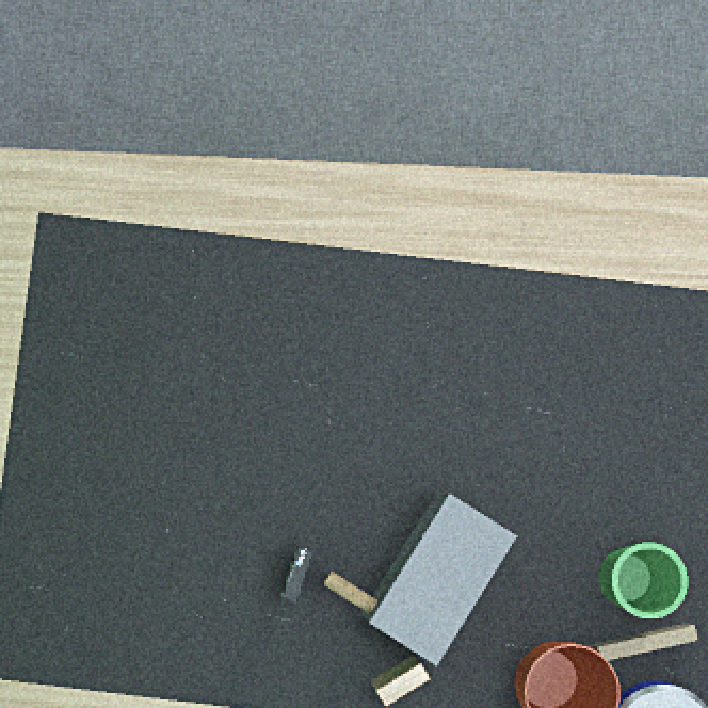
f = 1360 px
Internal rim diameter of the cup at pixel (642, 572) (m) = 0.05
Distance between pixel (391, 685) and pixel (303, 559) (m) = 0.12
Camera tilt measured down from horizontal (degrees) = 82
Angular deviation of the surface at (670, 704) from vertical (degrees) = 90
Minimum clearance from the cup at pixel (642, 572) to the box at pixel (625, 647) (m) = 0.02
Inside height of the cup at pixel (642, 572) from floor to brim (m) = 0.07
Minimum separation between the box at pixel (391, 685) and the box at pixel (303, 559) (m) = 0.09
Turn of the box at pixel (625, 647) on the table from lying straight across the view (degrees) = 13
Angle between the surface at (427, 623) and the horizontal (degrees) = 0
